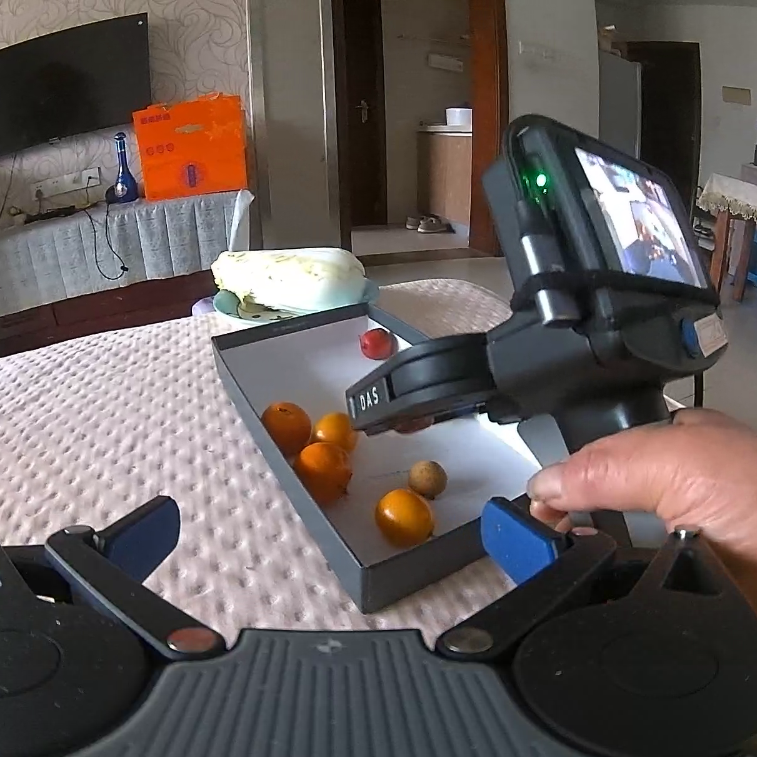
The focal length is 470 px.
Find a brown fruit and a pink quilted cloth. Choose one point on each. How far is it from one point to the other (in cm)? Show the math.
Brown fruit: pixel (427, 478), depth ~ 29.1 cm
Pink quilted cloth: pixel (25, 447), depth ~ 36.4 cm
Gap in the image plane ~ 34.5 cm
Depth gap = 36.4 - 29.1 = 7.3 cm
Straight-line distance = sqrt(gap in the image plane**2 + depth gap**2) = sqrt(34.5**2 + 7.3**2) = 35.3 cm
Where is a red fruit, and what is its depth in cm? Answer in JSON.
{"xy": [375, 342], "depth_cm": 46.0}
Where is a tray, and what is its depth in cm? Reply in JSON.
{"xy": [306, 359], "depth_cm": 47.4}
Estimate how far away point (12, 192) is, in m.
1.687
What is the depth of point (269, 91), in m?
1.835
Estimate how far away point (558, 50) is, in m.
2.036
